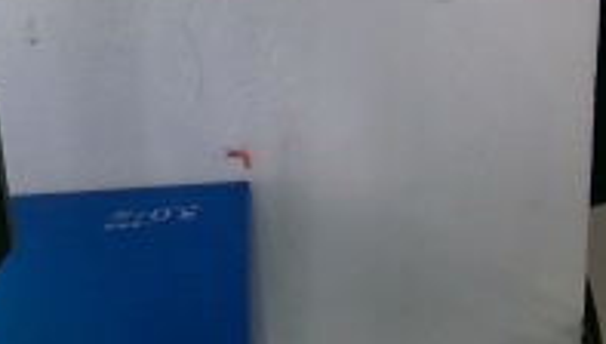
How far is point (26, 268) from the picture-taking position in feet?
0.700

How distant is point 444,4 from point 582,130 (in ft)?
0.262

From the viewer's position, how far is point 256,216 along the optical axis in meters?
0.283

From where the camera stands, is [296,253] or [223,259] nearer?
[223,259]

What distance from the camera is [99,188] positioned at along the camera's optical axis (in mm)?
273

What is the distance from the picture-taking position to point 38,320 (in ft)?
0.606

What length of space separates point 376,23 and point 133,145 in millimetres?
109

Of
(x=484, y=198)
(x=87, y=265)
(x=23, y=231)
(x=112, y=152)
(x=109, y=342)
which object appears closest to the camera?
(x=109, y=342)

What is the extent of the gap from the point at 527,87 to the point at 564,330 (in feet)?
0.384

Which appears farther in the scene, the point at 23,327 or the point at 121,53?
the point at 121,53

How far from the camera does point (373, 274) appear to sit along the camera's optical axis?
0.298 meters

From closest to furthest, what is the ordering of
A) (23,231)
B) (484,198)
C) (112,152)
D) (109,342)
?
(109,342)
(23,231)
(112,152)
(484,198)

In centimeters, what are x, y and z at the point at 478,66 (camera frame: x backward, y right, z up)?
(-26.7, 6.9, 4.3)

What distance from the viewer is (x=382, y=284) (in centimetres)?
30.0

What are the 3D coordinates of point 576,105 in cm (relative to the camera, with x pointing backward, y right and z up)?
(-27.6, 11.1, 2.7)

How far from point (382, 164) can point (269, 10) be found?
0.259 ft

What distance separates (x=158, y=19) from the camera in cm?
25.0

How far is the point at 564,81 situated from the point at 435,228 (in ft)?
0.264

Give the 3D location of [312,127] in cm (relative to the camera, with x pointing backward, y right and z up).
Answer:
(-27.1, 0.3, 1.8)

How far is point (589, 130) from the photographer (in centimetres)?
28.0

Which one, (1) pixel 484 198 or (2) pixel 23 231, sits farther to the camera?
(1) pixel 484 198

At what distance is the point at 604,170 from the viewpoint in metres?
0.385
